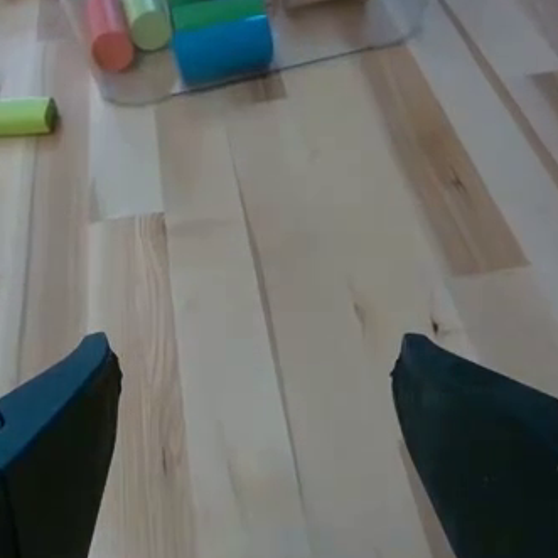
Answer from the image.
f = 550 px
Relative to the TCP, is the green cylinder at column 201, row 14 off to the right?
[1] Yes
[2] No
[2]
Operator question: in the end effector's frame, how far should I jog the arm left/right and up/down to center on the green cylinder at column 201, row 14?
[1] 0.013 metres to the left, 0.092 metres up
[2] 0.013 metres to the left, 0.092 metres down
[1]
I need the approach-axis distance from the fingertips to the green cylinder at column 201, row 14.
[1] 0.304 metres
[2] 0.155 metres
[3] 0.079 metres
[1]
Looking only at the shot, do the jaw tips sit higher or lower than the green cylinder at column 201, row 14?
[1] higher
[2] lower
[2]
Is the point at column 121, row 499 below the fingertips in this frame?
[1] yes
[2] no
[1]
